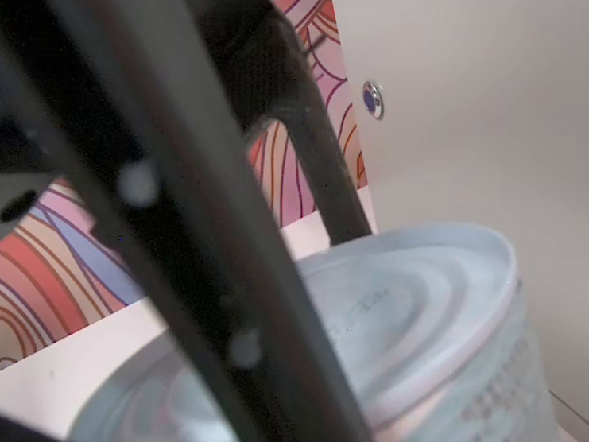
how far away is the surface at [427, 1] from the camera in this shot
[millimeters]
311 mm
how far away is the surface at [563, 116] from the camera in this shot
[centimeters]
23.9 cm
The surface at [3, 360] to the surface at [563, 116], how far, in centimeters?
61.8 cm
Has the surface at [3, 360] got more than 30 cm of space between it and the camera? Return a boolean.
true
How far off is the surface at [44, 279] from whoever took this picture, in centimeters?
63.2 cm
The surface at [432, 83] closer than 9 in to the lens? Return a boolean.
false
